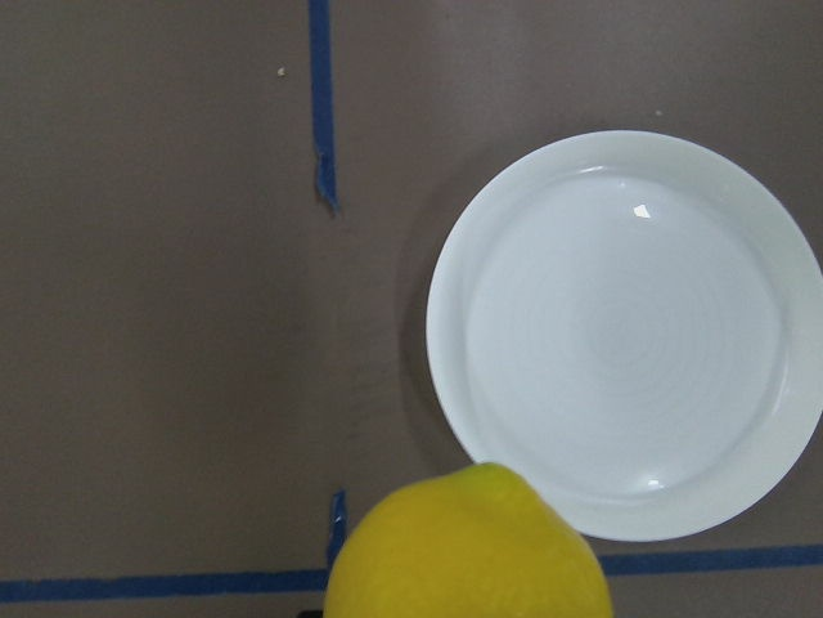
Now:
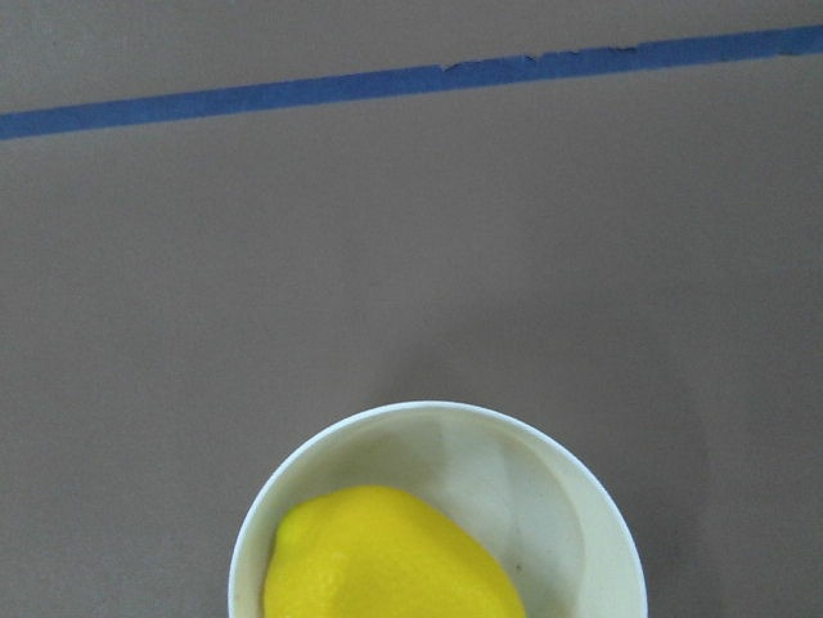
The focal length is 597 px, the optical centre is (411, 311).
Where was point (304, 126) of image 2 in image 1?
out of view
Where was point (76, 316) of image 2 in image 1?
out of view
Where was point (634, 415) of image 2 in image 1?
out of view
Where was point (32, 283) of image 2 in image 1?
out of view
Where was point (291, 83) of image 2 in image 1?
out of view
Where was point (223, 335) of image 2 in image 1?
out of view
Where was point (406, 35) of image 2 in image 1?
out of view
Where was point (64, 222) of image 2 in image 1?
out of view
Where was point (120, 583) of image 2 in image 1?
out of view
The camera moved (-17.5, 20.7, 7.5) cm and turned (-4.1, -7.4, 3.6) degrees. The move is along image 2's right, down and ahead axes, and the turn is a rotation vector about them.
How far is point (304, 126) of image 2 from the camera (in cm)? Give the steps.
Same point in image 1: out of view, so can't triangulate
Depth by eye ≈ 22.2 cm
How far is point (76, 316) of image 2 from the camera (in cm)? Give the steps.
Same point in image 1: out of view, so can't triangulate
Depth by eye ≈ 23.0 cm
